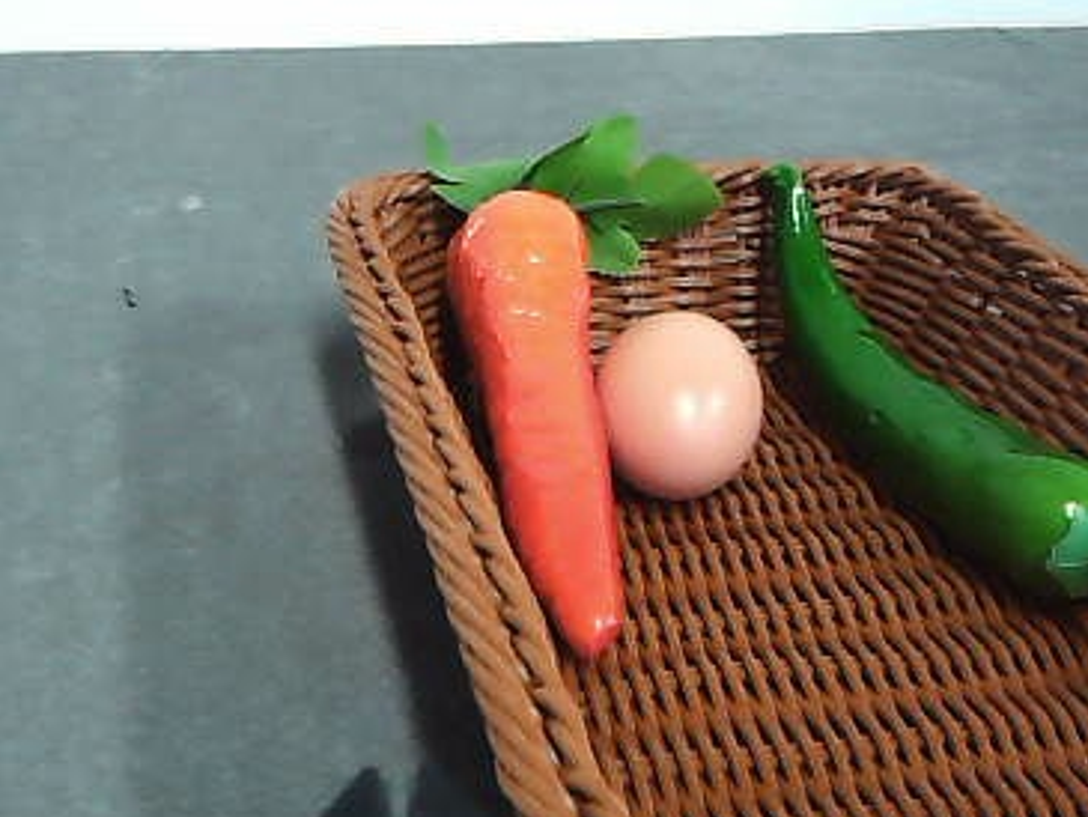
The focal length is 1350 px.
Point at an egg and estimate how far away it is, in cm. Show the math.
Pixel: (681, 386)
Endpoints: (606, 418), (762, 389)
Size in the image = √((762 - 606)² + (418 - 389)²) = 159 px
Physical size ≈ 4.1 cm
Distance = focal length × physical size / size in the image = 1350 × 4.1 / 159 = 34.8 cm
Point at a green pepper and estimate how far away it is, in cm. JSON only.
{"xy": [1029, 508], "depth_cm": 30.9}
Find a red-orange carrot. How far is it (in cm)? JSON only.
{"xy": [520, 284], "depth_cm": 35.2}
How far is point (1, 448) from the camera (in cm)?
39.1
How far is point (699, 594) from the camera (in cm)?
32.4
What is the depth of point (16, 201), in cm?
54.0
